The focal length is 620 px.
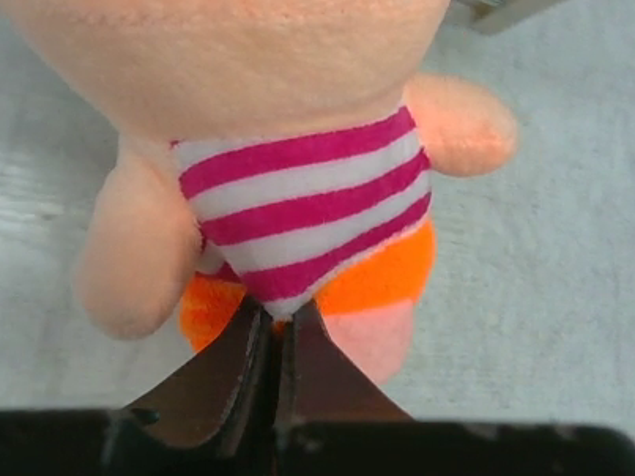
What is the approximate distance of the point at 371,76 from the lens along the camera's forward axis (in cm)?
12.2

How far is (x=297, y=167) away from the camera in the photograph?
4.98 inches

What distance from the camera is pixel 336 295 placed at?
0.476 feet

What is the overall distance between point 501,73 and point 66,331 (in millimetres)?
250

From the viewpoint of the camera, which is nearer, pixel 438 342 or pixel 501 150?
pixel 501 150

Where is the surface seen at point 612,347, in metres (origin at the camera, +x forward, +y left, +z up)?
(0.364, -0.173, -0.064)

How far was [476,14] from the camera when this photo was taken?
0.32m

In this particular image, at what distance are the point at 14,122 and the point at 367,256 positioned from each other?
15.8 centimetres

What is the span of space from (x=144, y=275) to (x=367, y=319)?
2.28 inches

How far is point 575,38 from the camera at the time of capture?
0.35 meters

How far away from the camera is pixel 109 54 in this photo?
0.11m

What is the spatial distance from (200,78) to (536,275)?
0.27 meters

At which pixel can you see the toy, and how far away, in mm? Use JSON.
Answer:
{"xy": [282, 79], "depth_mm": 117}

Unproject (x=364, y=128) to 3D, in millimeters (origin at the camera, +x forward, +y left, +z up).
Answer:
(133, -10, 23)

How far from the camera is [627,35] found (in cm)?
37.4

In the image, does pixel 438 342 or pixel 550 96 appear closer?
pixel 438 342

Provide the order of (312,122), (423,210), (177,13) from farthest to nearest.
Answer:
(423,210) > (312,122) > (177,13)

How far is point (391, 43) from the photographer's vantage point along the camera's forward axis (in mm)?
119
